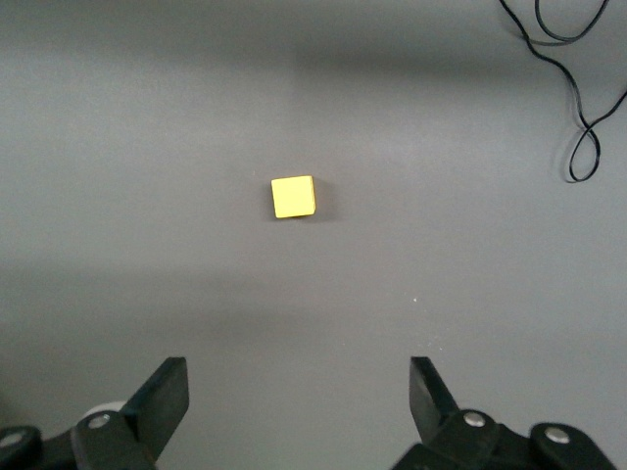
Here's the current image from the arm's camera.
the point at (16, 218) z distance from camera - 0.564 m
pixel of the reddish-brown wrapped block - reddish-brown wrapped block not visible
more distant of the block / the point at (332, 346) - the point at (332, 346)
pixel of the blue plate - no blue plate in this image
